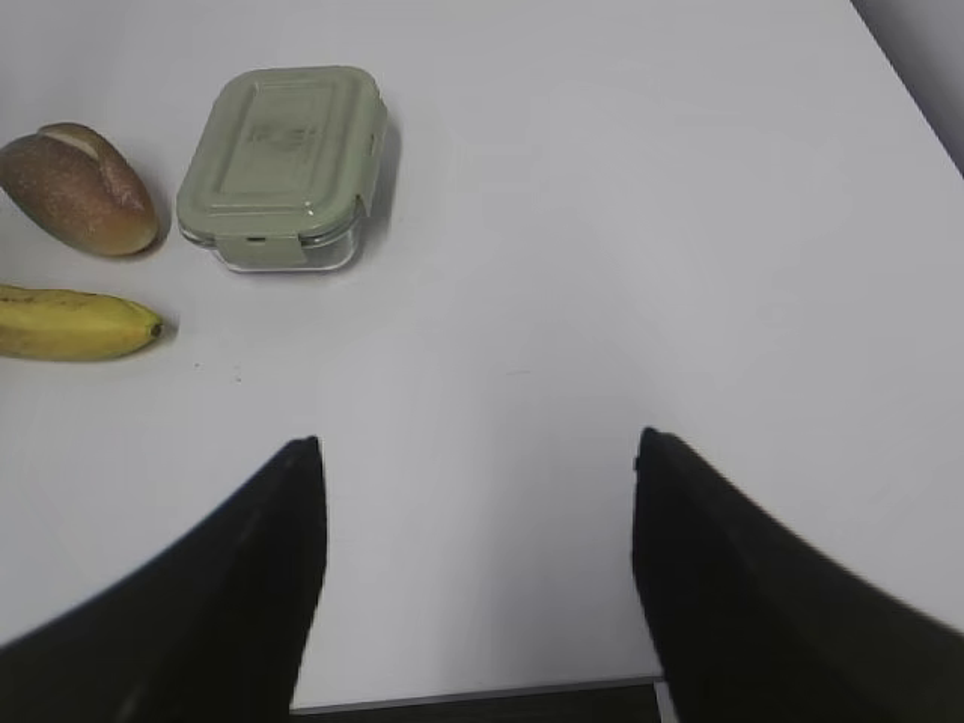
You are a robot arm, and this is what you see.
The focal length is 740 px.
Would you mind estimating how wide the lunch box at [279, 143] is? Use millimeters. Roughly 109 mm.
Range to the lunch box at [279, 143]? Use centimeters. Roughly 42.6 cm.
